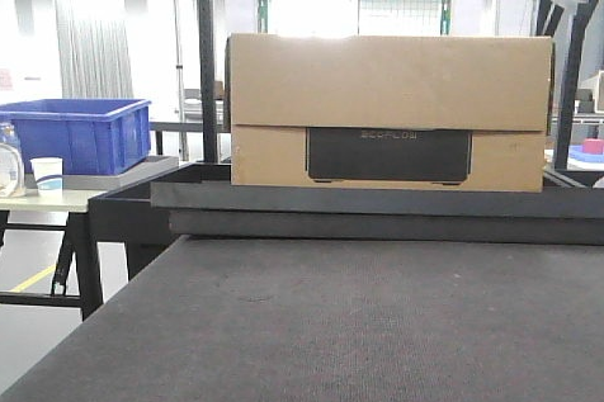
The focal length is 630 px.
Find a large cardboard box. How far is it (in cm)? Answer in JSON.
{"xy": [390, 112], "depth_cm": 93.0}
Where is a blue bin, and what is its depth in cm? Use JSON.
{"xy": [61, 135], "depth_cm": 165.9}
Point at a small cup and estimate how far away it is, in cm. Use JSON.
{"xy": [47, 173], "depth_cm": 166.5}
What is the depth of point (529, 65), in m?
0.916
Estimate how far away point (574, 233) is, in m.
0.921
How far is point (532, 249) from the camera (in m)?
0.882
